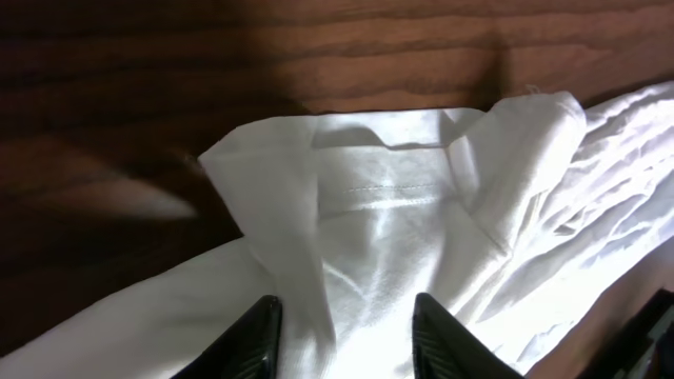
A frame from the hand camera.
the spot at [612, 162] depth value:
23.3 cm
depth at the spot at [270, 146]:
10.5 cm
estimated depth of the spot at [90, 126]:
8.4 cm
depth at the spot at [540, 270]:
22.5 cm
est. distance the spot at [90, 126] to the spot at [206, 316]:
6.2 cm
